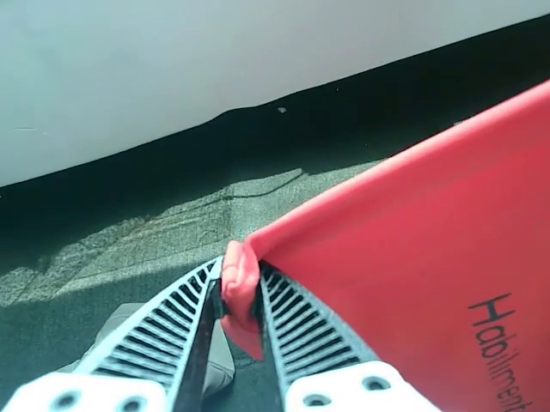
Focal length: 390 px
the white wall at (x=171, y=69) distance to camera: 52 cm.
Distance (the white wall at (x=171, y=69), the spot at (x=88, y=86)): 12 cm.
relative depth the spot at (x=88, y=86) wrt the spot at (x=201, y=303): 44 cm.
